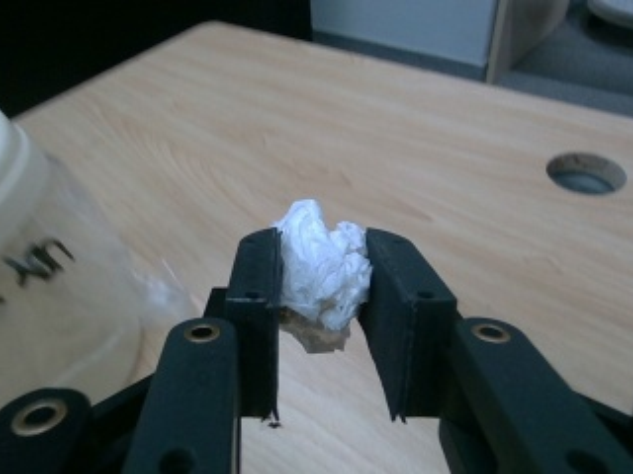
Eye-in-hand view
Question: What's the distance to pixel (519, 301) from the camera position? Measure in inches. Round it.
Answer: Pixel (519, 301) lies at roughly 10 inches from the camera.

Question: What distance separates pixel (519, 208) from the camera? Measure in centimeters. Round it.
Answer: Pixel (519, 208) is at a depth of 31 centimeters.

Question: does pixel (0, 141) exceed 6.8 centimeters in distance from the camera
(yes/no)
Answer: Yes

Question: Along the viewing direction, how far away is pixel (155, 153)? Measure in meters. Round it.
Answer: Relative to the camera, pixel (155, 153) sits at a depth of 0.41 meters.

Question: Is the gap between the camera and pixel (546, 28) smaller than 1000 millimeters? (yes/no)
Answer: No

